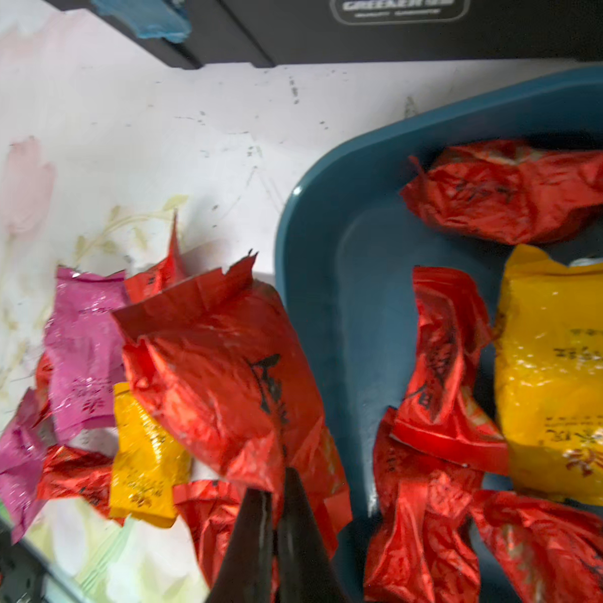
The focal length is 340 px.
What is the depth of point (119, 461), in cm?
27.3
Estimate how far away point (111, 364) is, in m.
0.285
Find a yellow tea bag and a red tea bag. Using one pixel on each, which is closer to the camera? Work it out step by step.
Yellow tea bag: pixel (597, 321), depth: about 12.9 cm
Red tea bag: pixel (443, 423), depth: about 16.7 cm
Comparison: 12.9 < 16.7
Closer to the camera: yellow tea bag
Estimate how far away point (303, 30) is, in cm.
19.1
